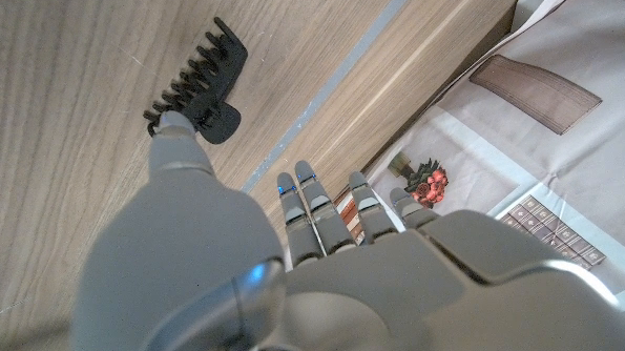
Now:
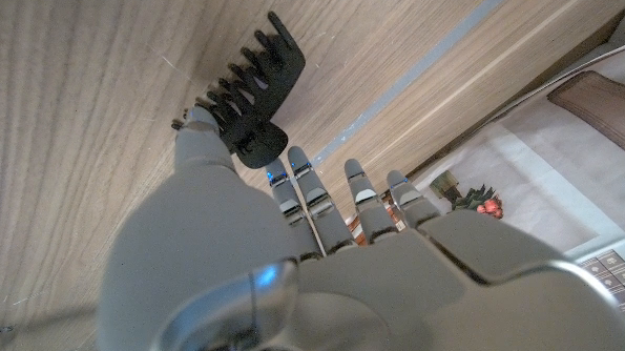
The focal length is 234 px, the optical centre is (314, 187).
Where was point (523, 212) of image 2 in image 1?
[463, 176]
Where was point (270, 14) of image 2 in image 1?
[216, 19]
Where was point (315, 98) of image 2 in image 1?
[266, 88]
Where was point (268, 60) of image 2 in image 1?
[218, 54]
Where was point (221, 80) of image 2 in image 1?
[181, 73]
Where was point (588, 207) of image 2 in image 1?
[508, 163]
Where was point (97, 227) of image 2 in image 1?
[80, 221]
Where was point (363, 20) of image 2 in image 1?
[294, 21]
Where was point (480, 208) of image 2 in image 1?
[430, 179]
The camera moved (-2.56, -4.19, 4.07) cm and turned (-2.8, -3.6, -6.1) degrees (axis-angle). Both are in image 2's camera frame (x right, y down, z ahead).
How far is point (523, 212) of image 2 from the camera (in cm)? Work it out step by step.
In image 1: (463, 176)
Lens distortion: small
With the camera's turn undone = (463, 176) rotated by (2.8, 3.6, 6.1) degrees = (486, 181)
Shift in x = 486 − 523 = -37 px
Pixels from centre = 486 − 314 = 172 px
Depth = (focal length × move right − pixels from centre × move ahead) / shift = (234 × (-2.56) − 172 × 4.07) / (-37) = (-599.04 − 700.04) / (-37) = -1299.08 / (-37) = 35.1 cm
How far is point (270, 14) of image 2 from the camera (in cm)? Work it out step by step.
In image 1: (216, 19)
Lens distortion: small, but non-square pixels can throw off triangulation
Estimated depth ≈ 14.1 cm
